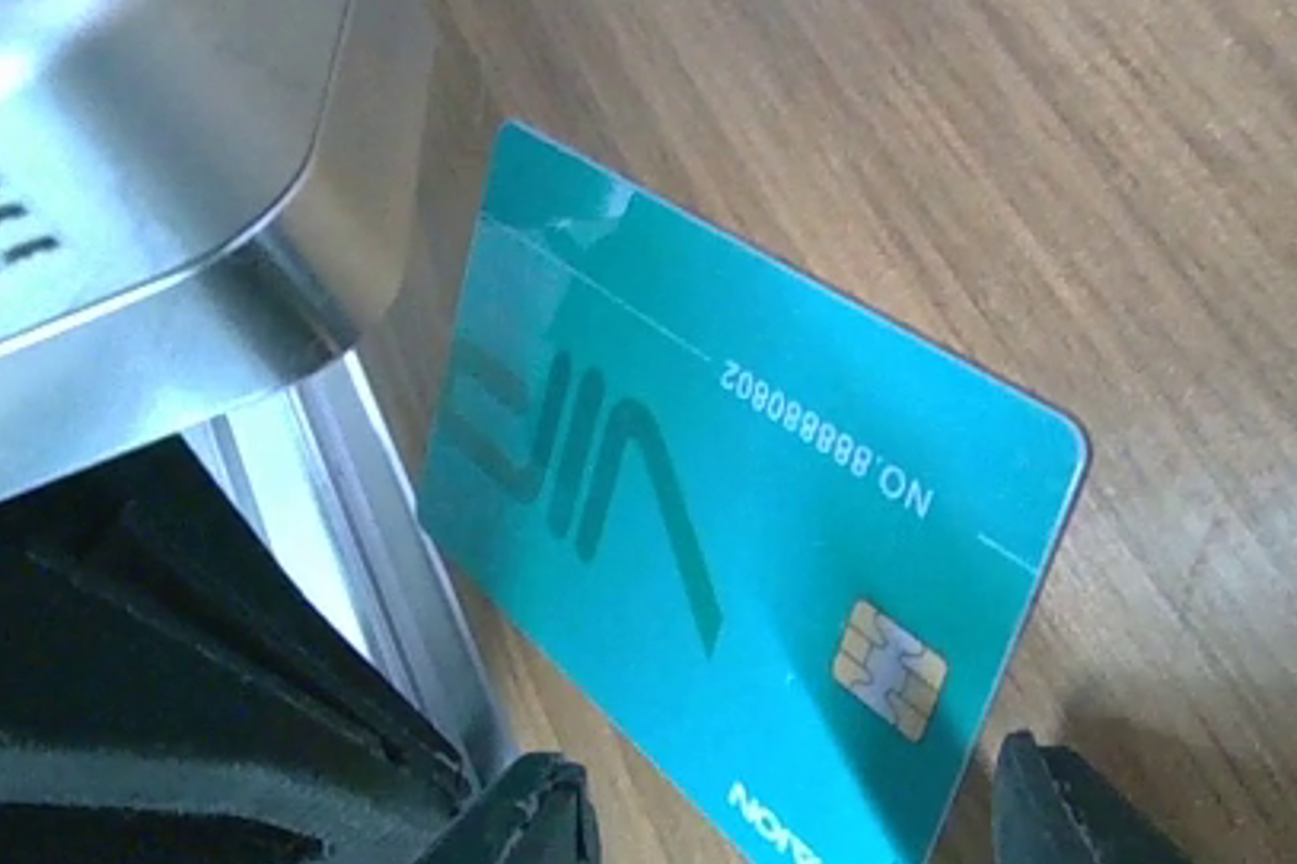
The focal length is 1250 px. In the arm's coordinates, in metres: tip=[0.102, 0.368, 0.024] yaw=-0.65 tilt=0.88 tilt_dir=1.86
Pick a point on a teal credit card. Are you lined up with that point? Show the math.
Teal credit card: at (769, 521)
Where the gripper would land if lowered straight down: (916, 778)
Offset right in the picture ≈ -0.017 m
Offset up in the picture ≈ 0.021 m
Picture right, in the arm's axes = (cos(yaw), sin(yaw)) = (cos(-0.65), sin(-0.65)) = (0.796, -0.605)
Picture up, in the arm's axes = (-sin(yaw), cos(yaw)) = (0.605, 0.796)
Move = offset right × picture right + offset up × picture up = -0.017 × (0.796, -0.605) + 0.021 × (0.605, 0.796) = (-0.001, 0.027) m
Target = tip + move = (0.102, 0.368) + (-0.001, 0.027) = (0.101, 0.395) m
Length of the move = √((-0.001)² + 0.027²) = 0.027 m
Lined up (within 0.02 m)? 0.027 ≥ 0.02, so no
